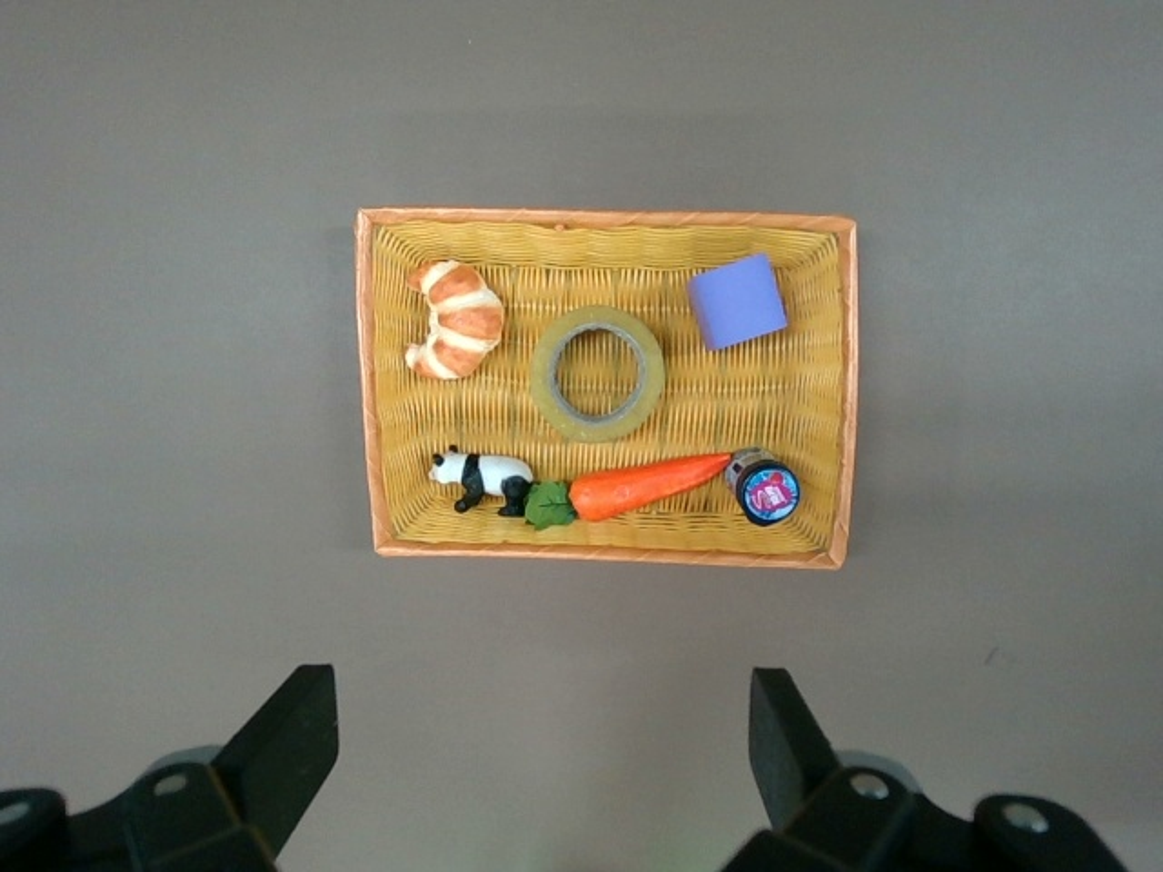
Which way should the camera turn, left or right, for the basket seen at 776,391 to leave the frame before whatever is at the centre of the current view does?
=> left
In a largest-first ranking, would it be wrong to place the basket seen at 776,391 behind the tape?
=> yes
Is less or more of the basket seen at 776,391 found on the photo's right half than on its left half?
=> more
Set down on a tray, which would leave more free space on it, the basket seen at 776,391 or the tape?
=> the tape
